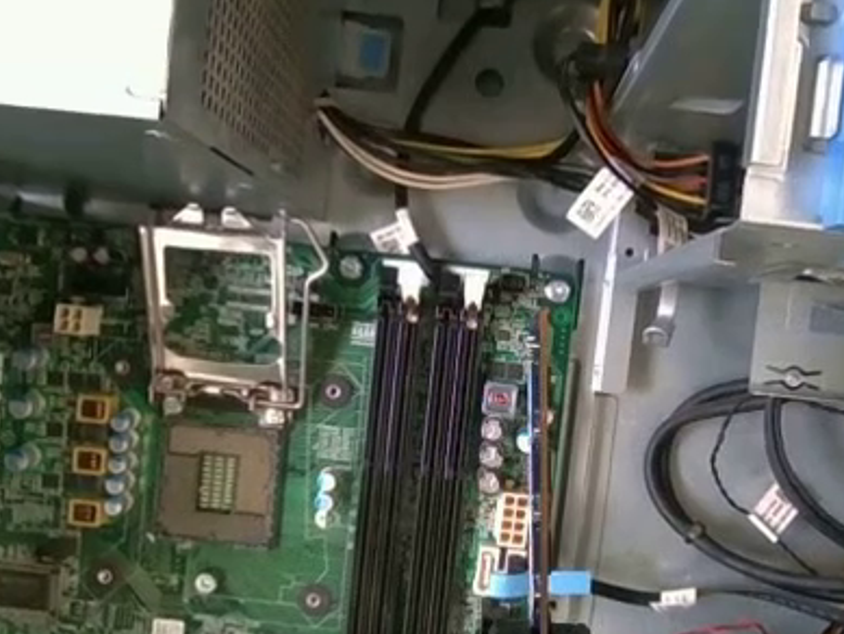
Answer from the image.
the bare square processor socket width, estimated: 0.041 m
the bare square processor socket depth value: 0.303 m
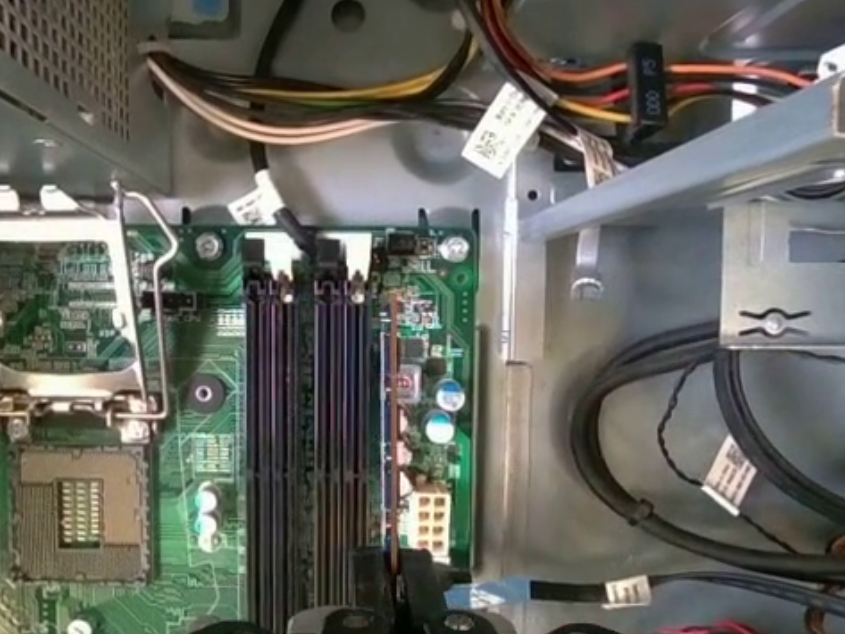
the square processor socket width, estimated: 0.040 m
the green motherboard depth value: 0.213 m
